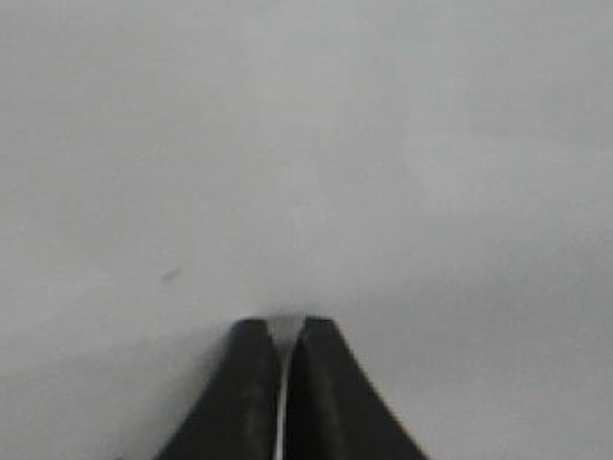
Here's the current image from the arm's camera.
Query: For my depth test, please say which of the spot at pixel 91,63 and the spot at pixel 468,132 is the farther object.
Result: The spot at pixel 468,132
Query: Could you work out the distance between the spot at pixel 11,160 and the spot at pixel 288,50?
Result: 1.3 inches
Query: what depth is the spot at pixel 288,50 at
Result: 3.9 inches
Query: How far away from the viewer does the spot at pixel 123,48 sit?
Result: 3.6 inches
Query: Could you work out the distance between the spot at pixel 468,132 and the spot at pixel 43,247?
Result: 2.2 inches
